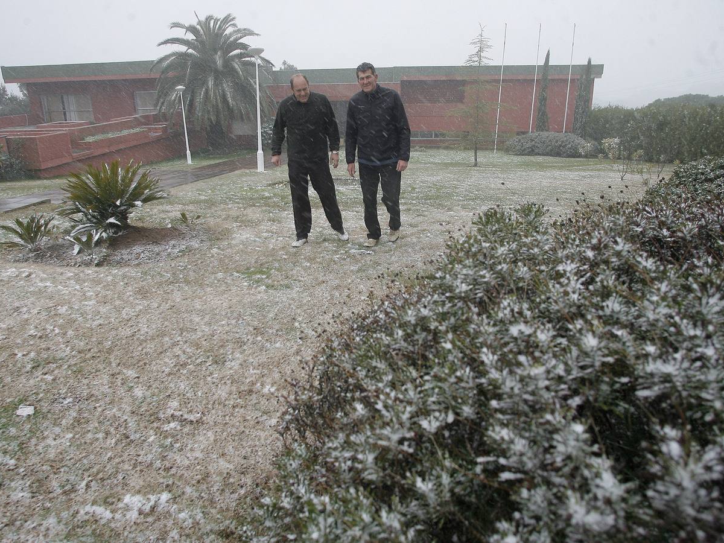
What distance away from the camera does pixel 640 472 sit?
1.22 m

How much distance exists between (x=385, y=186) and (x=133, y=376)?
11.3ft

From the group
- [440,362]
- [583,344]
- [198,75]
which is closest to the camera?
[583,344]

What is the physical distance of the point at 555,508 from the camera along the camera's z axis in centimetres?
107

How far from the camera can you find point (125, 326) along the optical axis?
3891mm

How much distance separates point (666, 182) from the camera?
6.30m

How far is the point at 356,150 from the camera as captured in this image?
5732 millimetres

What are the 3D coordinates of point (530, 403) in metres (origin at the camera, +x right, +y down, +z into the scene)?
(0.45, 0.36, 1.27)

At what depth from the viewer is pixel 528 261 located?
2.36 m

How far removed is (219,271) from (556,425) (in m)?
4.50

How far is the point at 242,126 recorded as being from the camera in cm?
2766

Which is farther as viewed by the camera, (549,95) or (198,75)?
(549,95)

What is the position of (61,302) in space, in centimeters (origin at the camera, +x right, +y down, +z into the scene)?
(-282, 29, 428)

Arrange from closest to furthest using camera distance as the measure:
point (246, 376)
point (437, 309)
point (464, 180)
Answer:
point (437, 309)
point (246, 376)
point (464, 180)

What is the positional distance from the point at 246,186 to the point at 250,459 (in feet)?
31.7

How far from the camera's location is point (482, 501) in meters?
1.33

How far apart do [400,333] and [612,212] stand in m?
2.13

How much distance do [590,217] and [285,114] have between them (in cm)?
355

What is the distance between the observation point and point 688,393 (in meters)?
1.19

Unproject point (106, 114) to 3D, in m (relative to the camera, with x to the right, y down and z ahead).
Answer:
(-17.01, -10.41, 30.43)

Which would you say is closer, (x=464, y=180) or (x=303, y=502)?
(x=303, y=502)

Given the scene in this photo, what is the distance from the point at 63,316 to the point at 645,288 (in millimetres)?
4323

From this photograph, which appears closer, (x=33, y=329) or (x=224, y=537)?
(x=224, y=537)
